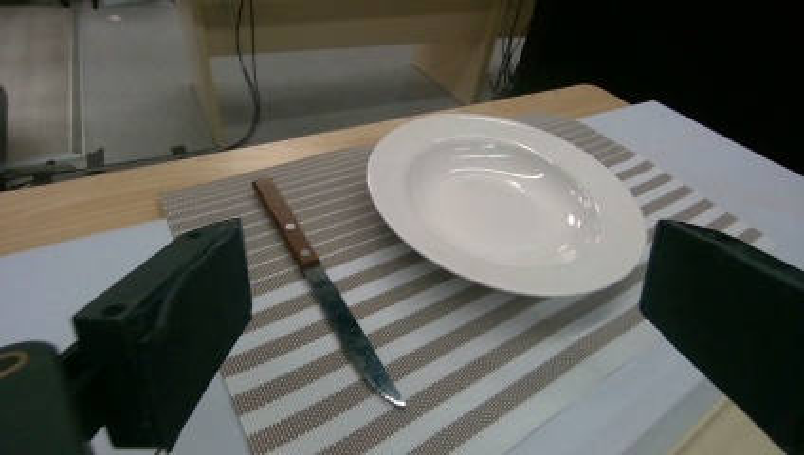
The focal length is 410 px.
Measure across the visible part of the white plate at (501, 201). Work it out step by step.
Actual size ~ 20.6 cm
Edge pixels: (374, 152), (638, 257)
Size in pixels = sqrt((638 - 374)**2 + (257 - 152)**2) = 284 px
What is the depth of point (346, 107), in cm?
187.4
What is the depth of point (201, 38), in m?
1.277
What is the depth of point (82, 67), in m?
1.891
